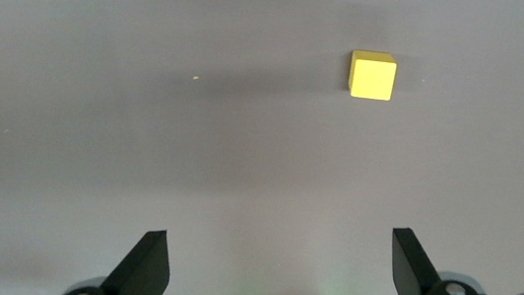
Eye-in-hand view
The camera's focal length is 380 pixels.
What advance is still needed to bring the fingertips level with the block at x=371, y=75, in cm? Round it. 32
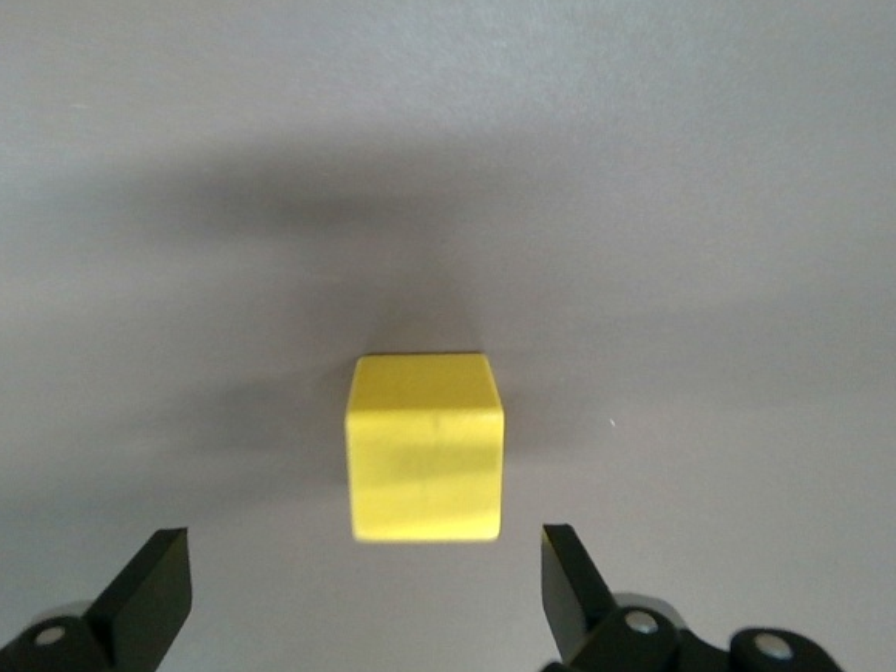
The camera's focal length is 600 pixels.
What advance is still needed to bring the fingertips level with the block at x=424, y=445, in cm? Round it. 3
